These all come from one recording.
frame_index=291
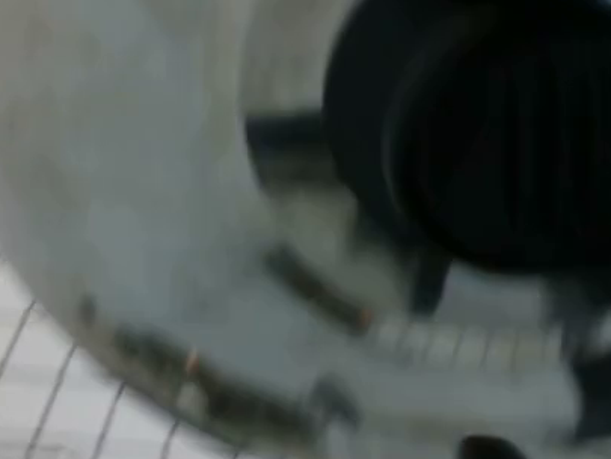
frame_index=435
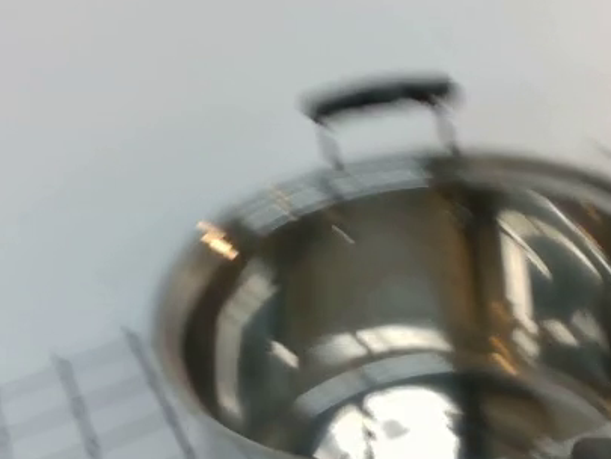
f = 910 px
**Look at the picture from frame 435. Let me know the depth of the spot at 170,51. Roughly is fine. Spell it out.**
fifty-six centimetres

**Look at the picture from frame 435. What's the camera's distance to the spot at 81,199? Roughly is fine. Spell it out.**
fifty-eight centimetres

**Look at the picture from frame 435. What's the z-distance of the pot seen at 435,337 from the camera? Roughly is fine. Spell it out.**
fifty-two centimetres

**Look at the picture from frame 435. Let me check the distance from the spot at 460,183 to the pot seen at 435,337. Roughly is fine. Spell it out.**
nine centimetres

